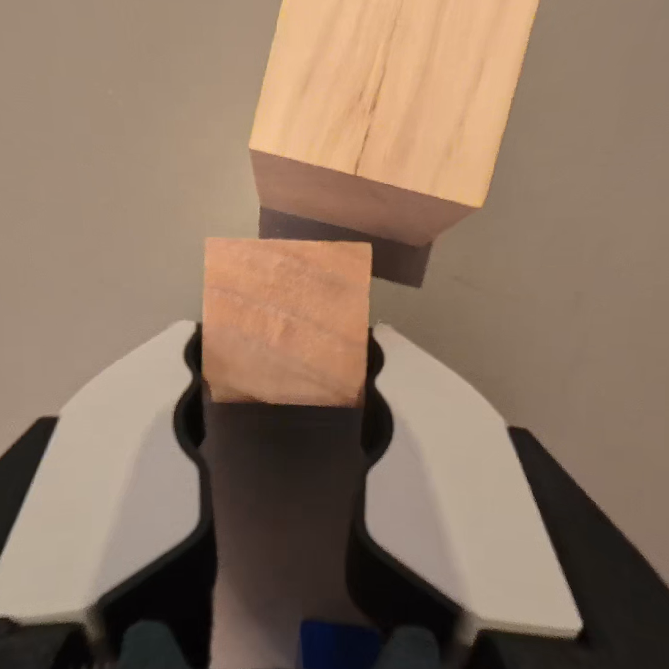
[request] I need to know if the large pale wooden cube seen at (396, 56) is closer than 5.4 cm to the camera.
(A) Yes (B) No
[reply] B
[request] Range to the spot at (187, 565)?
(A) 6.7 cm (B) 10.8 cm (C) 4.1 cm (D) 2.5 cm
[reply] A
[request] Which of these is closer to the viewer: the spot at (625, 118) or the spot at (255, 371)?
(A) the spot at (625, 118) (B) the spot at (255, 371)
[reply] B
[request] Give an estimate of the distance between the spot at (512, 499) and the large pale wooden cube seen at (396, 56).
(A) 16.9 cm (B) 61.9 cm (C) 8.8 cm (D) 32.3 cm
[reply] C
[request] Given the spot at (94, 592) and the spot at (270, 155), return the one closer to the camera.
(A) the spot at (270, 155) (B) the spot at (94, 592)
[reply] B
